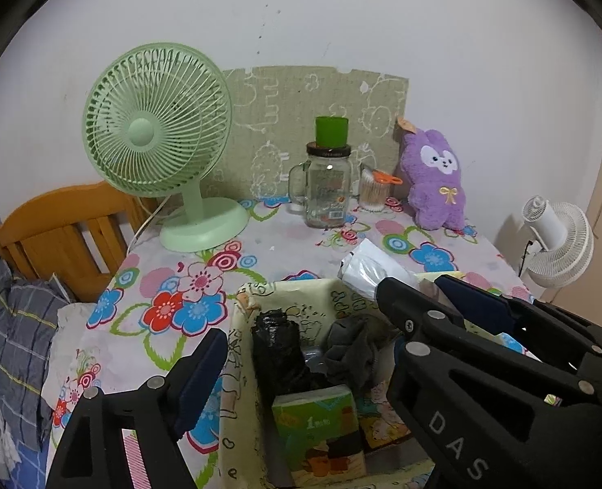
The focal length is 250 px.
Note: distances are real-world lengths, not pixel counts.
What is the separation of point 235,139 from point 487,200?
0.69 m

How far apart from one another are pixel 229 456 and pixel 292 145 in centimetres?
50.4

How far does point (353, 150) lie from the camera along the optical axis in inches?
19.67

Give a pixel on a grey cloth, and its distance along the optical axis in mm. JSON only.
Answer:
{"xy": [350, 353], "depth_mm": 165}

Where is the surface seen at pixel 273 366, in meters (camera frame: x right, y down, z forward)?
(-0.020, 0.087, 0.164)

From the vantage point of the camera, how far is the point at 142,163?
256mm

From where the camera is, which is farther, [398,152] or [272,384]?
[398,152]

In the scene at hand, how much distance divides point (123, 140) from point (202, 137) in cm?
10.3

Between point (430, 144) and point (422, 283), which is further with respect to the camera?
point (430, 144)

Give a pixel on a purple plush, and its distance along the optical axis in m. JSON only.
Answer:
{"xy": [433, 180], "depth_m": 0.416}

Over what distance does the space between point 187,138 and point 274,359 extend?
258mm

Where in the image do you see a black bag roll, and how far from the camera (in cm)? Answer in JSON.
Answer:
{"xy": [276, 349], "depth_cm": 16.8}

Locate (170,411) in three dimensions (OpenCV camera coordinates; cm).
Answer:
(-4.4, 5.4, 6.1)

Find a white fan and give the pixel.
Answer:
[559, 245]

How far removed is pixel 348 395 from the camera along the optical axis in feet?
0.45

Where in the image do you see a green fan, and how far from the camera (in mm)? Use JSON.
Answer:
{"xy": [156, 131], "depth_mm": 236}

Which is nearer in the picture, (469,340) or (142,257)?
(469,340)

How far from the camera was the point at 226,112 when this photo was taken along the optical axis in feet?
0.88

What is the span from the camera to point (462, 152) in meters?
0.50

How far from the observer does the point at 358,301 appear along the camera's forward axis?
0.19 m

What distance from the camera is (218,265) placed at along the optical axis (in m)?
0.36

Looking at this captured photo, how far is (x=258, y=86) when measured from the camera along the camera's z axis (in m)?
0.41

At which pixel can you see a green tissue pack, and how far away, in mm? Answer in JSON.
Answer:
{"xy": [317, 424], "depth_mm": 128}
